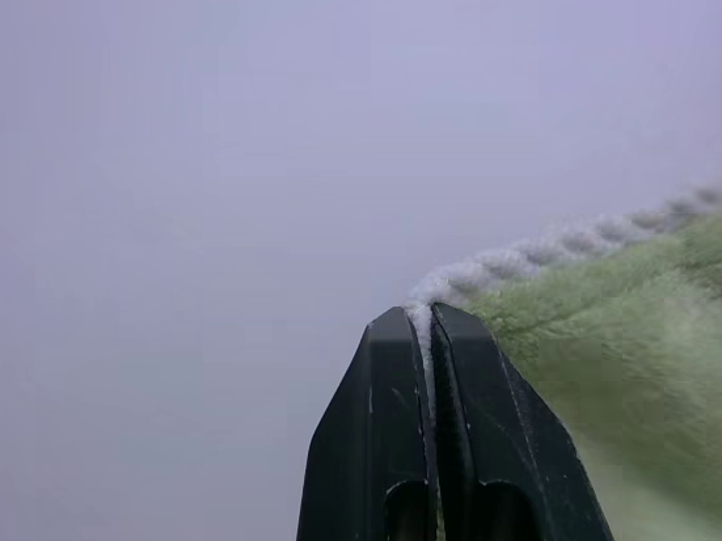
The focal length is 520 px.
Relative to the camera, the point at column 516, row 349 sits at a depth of 0.10 m.
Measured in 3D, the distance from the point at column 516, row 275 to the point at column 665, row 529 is 0.06 m.
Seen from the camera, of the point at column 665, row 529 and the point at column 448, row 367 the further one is the point at column 665, row 529.
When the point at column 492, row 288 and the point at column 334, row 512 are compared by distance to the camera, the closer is the point at column 334, row 512.
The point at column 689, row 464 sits 0.10 m from the camera.
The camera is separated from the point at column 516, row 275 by 0.10 m.
